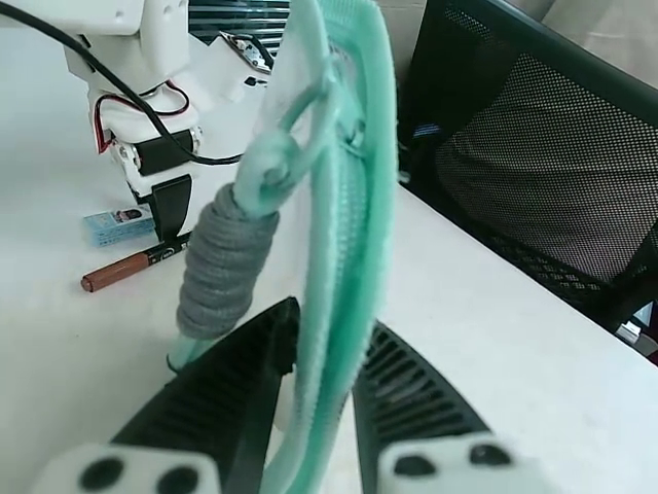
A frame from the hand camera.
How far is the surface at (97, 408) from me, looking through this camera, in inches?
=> 8.5 in
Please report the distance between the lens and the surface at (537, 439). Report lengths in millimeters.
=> 288 mm
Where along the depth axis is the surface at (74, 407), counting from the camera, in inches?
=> 8.4 in
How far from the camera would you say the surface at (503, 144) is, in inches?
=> 26.1 in
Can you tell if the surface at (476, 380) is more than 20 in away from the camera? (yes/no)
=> no
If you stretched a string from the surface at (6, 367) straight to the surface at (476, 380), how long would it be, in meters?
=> 0.259 m
